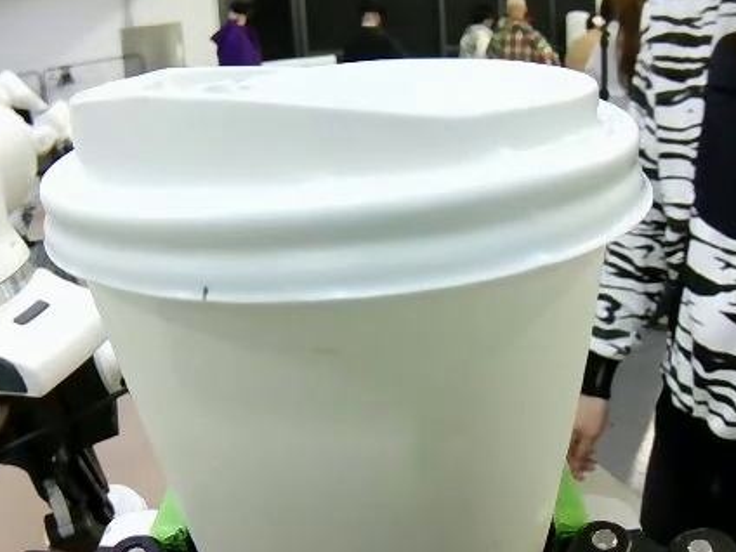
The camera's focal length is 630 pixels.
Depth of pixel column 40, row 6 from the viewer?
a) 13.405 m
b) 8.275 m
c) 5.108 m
c)
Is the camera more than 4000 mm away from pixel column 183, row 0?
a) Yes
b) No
a)
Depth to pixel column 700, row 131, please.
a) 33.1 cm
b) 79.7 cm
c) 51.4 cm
c)
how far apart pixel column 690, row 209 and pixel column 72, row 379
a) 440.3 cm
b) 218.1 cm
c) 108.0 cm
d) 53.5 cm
d)
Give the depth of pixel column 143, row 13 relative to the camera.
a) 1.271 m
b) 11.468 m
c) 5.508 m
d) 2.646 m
c)
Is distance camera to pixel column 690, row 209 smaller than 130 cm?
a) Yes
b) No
a)
